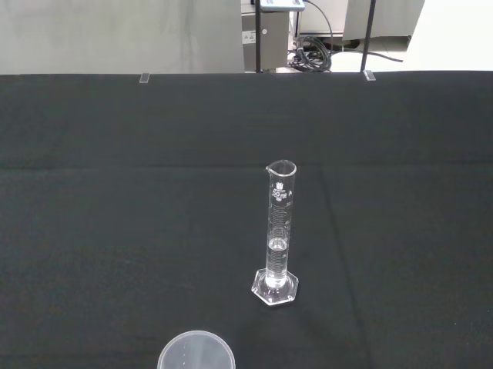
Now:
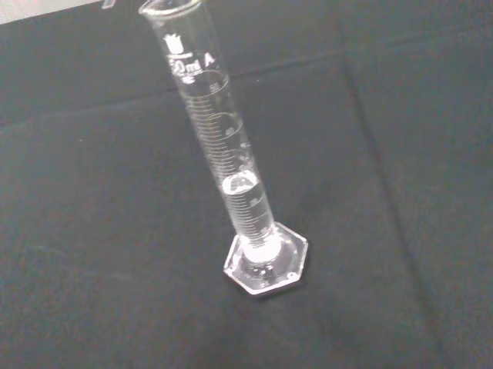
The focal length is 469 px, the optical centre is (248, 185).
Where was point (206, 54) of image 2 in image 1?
[290, 191]
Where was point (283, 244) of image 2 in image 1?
[286, 279]
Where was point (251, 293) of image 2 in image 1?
[268, 304]
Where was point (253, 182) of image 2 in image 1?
[284, 245]
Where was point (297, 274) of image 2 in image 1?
[293, 296]
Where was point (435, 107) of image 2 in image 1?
[373, 212]
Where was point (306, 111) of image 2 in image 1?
[297, 198]
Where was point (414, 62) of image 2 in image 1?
[363, 180]
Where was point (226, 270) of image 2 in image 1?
[252, 290]
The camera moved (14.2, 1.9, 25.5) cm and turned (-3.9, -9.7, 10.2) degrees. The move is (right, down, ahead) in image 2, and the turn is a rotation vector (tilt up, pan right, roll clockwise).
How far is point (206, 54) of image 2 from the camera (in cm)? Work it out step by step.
In image 1: (290, 191)
Lens distortion: small
Without the rotation = (290, 191) rotated by (3.9, 9.7, -10.2) degrees = (369, 144)
Disparity in x = 369 - 206 = 163 px
Pixels from centre = 369 - 248 = 121 px
Depth = (focal length * move right - pixels from centre * move ahead) / disparity = (469 * 14.2 - 121 * 25.5) / 163 = (6659.8 - 3085.5) / 163 = 3574.3 / 163 = 21.9 cm
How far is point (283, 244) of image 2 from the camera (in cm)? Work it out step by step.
In image 1: (286, 279)
Lens distortion: small
Without the rotation = (286, 279) rotated by (3.9, 9.7, -10.2) degrees = (380, 233)
Disparity in x = 380 - 283 = 97 px
Pixels from centre = 380 - 248 = 132 px
Depth = (focal length * move right - pixels from centre * move ahead) / disparity = (469 * 14.2 - 132 * 25.5) / 97 = (6659.8 - 3366) / 97 = 3293.8 / 97 = 34.0 cm
